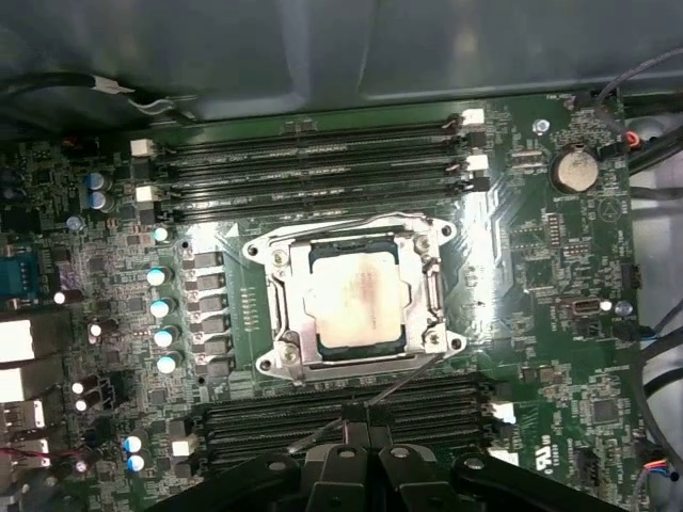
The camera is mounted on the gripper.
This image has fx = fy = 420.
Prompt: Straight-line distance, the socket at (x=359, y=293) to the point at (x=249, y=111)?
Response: 4.0 in

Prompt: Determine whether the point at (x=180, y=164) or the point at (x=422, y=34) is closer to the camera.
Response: the point at (x=422, y=34)

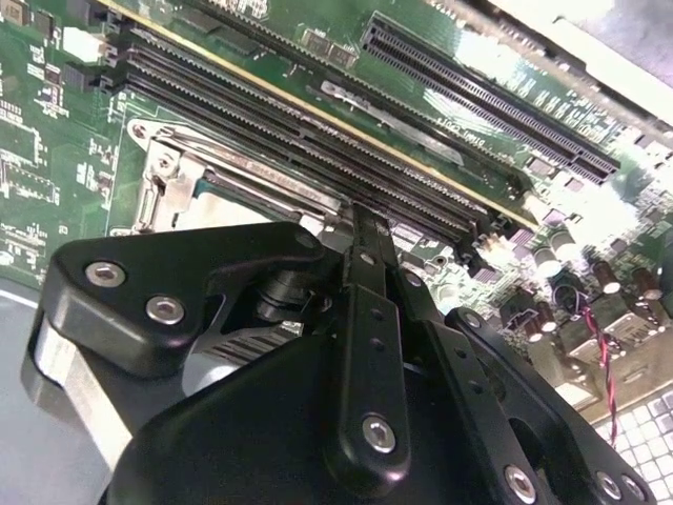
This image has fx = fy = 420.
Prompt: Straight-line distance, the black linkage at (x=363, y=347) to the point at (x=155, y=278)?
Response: 1.6 in

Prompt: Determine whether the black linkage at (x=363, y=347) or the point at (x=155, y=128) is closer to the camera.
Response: the black linkage at (x=363, y=347)

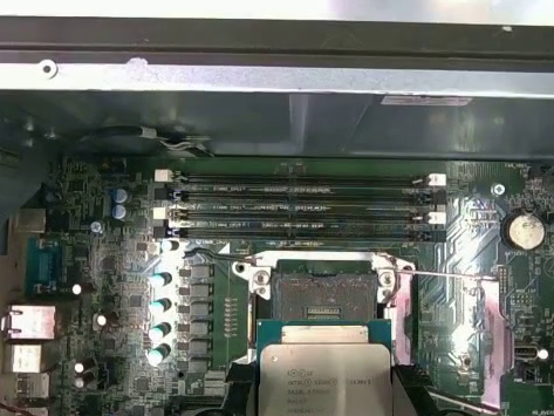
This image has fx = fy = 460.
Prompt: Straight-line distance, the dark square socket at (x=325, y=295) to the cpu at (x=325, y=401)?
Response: 4.5 in

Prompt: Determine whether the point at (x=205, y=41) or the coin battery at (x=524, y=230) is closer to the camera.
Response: the point at (x=205, y=41)

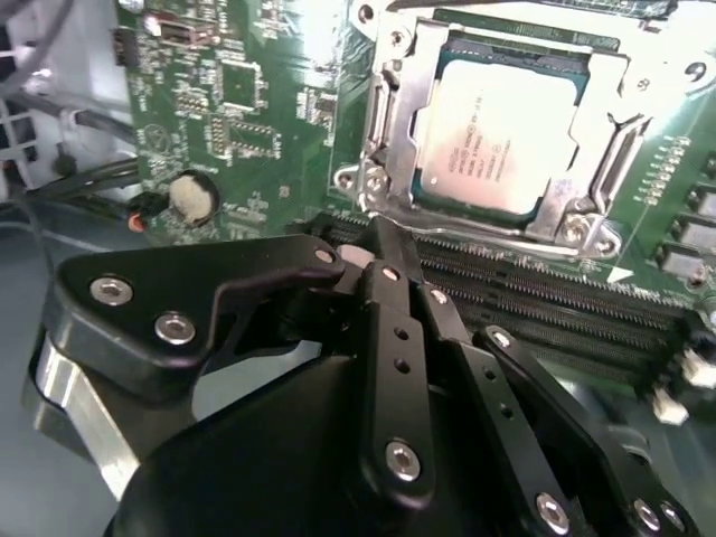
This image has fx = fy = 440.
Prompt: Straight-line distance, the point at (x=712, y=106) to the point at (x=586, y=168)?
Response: 1.4 in

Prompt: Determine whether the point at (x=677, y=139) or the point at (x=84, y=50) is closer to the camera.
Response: the point at (x=677, y=139)

